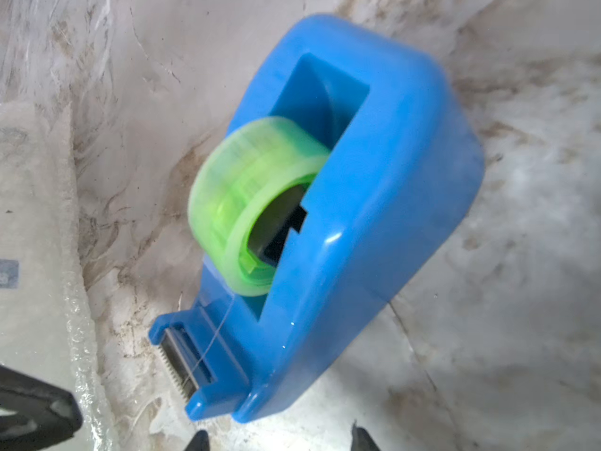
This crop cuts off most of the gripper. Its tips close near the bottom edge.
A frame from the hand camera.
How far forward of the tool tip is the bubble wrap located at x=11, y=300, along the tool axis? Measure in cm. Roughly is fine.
11 cm
